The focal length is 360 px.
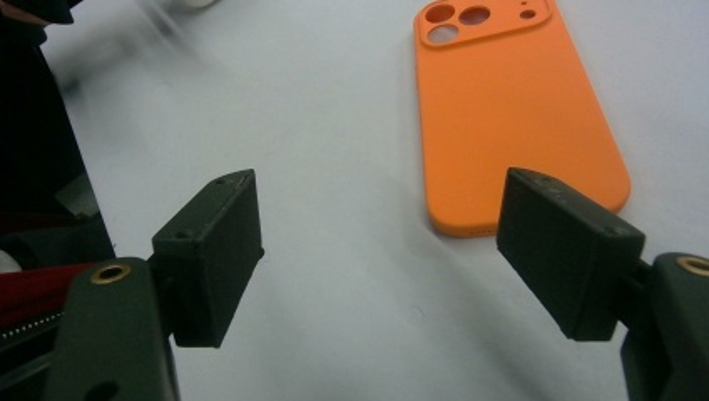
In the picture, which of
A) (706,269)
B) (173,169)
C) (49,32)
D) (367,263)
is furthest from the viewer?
(49,32)

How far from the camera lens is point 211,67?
281 mm

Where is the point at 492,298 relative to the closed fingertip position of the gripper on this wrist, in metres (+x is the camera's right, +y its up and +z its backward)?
(0.042, -0.029, -0.020)

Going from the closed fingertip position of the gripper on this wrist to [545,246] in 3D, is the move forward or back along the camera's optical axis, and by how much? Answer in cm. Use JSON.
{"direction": "back", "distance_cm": 2.9}

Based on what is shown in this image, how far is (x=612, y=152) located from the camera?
0.136 m

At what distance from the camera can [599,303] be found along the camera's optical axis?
72 millimetres

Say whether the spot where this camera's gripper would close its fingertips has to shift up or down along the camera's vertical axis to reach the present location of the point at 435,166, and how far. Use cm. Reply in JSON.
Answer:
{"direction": "up", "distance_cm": 2.1}

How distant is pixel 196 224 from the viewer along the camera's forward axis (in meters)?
0.074

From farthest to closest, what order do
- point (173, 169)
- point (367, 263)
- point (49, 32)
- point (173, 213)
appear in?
point (49, 32)
point (173, 169)
point (173, 213)
point (367, 263)

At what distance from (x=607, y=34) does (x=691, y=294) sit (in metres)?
0.173

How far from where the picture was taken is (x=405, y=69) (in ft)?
0.696

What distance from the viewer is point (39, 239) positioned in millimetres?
278

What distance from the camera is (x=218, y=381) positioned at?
14.9 centimetres

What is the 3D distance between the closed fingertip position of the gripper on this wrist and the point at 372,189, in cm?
6.4

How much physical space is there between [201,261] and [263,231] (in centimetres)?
11.4

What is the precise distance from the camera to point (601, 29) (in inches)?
7.19

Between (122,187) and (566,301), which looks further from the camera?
(122,187)

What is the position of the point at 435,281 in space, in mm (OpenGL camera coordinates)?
(32, -32, -143)

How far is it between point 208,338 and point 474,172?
0.116 metres

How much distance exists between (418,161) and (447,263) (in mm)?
54

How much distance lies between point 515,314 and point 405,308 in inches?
1.55

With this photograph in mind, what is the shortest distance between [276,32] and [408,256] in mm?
214

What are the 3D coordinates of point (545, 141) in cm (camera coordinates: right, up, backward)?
(7.8, 2.4, -14.7)

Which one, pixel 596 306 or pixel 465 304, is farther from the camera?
pixel 465 304

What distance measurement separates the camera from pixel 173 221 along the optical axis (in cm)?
7.6

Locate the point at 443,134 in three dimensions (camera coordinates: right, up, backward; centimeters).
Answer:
(4.1, 3.0, -16.5)
